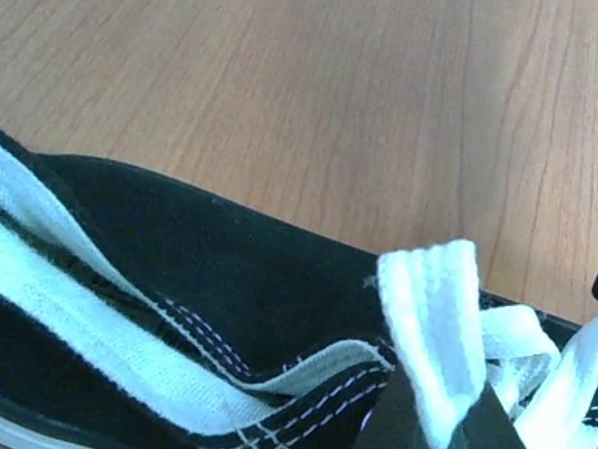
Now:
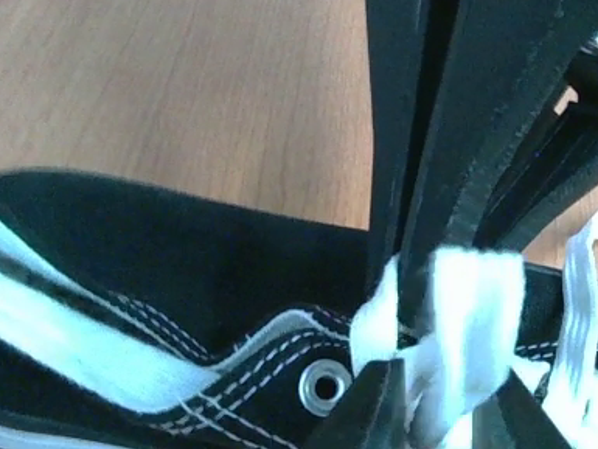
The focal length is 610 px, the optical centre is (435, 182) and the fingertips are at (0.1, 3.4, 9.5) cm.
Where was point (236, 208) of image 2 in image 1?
[285, 225]
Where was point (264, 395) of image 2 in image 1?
[323, 434]
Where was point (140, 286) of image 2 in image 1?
[185, 291]
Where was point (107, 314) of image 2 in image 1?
[150, 316]
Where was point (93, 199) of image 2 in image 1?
[145, 195]
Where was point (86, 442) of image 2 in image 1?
out of view
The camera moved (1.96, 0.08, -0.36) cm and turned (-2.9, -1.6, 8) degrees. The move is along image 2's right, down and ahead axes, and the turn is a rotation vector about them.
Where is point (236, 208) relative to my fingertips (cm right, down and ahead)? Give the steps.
Match in image 1: (285, 225)
Lens distortion: small
Without the rotation = (285, 225) rotated by (2.9, 1.6, -8) degrees = (309, 213)
Shift in x = 309 - 236 = 73 px
Pixels from centre = 309 - 435 = -126 px
Depth = (focal length * move right - pixels from centre * move ahead) / shift = (610 * 1.96 - (-126) * (-0.36)) / 73 = (1195.6 - 45.36) / 73 = 1150.24 / 73 = 15.8 cm
Right of the camera = (x - centre x) * depth / focal length = (236 - 435) * 15.8 / 610 = -5.2 cm
Down from the camera = (y - centre y) * depth / focal length = (208 - 182) * 15.8 / 610 = 0.7 cm
Offset = (right, down, depth) - fingertips = (-5.2, 0.7, 15.8) - (0.1, 3.4, 9.5) = (-5.3, -2.7, 6.3) cm
Is that point where the fingertips would close? no
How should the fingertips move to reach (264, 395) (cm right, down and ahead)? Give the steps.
Match in image 1: (323, 434)
Lens distortion: small
Without the rotation = (323, 434) rotated by (2.9, 1.6, -8) degrees = (376, 409)
Shift in x = 376 - 264 = 112 px
Pixels from centre = 376 - 435 = -59 px
Depth = (focal length * move right - pixels from centre * move ahead) / shift = (610 * 1.96 - (-59) * (-0.36)) / 112 = (1195.6 - 21.24) / 112 = 1174.36 / 112 = 10.5 cm
Right of the camera = (x - centre x) * depth / focal length = (264 - 435) * 10.5 / 610 = -2.9 cm
Down from the camera = (y - centre y) * depth / focal length = (395 - 182) * 10.5 / 610 = 3.7 cm
Offset = (right, down, depth) - fingertips = (-2.9, 3.7, 10.5) - (0.1, 3.4, 9.5) = (-3.0, 0.3, 1.0) cm
Is that point where the fingertips would close? maybe
